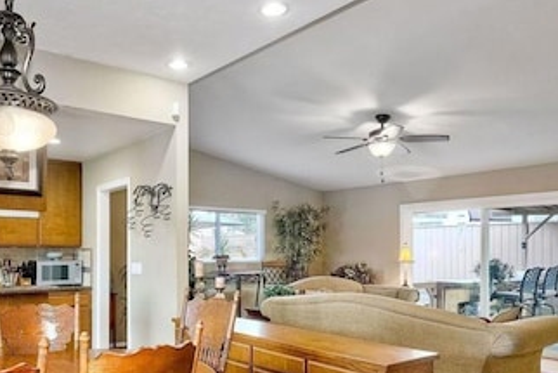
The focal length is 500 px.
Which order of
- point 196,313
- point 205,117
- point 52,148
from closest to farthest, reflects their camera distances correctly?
point 196,313 → point 52,148 → point 205,117

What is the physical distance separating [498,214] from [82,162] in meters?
6.02

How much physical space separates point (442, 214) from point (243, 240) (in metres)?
3.26

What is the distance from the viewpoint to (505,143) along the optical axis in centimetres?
662

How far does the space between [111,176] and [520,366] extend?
4.30 meters

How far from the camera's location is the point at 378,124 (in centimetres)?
632

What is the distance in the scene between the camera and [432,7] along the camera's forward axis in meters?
3.98

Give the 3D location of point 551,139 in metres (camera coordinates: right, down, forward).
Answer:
(3.08, -0.48, 6.38)

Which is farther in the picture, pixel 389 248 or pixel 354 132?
pixel 389 248

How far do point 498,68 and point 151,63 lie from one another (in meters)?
2.99

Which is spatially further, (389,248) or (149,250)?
(389,248)

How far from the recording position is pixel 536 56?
4617 millimetres

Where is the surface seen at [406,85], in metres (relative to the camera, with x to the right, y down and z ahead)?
(1.19, -0.93, 5.25)

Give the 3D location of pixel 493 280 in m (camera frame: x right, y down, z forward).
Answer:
(3.16, 1.45, 7.92)

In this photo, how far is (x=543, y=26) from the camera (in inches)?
165

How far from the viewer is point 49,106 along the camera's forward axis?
2.28 m

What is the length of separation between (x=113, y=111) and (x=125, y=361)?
9.39ft

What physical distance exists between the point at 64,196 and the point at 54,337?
3887 millimetres

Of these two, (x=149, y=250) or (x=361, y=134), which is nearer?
(x=149, y=250)

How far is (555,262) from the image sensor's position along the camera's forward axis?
7476 mm

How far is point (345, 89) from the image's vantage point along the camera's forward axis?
5426 mm

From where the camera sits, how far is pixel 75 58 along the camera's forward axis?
12.7ft

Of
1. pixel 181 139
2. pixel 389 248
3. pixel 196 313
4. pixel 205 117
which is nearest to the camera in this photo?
pixel 196 313
